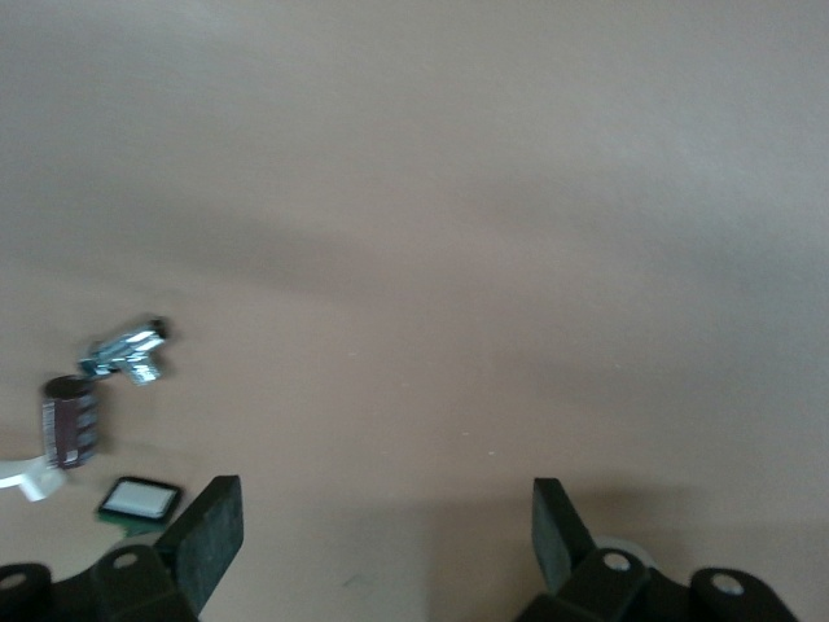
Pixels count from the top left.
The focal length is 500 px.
Looking at this frame, how far are the fingertips from the curved white clip at (x=39, y=480)? Reply in plain English.
Approximately 13.4 inches.

